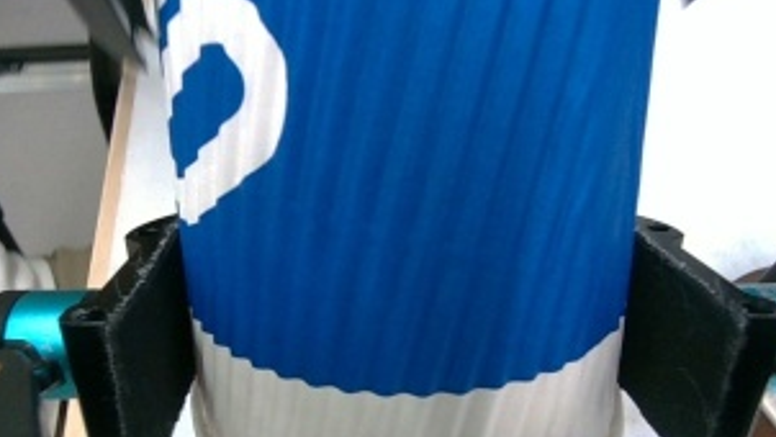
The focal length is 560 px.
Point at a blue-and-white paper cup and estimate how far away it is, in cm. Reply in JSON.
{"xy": [407, 106], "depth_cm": 6.2}
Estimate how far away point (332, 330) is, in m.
0.073
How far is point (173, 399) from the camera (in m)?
0.095
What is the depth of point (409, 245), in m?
0.067
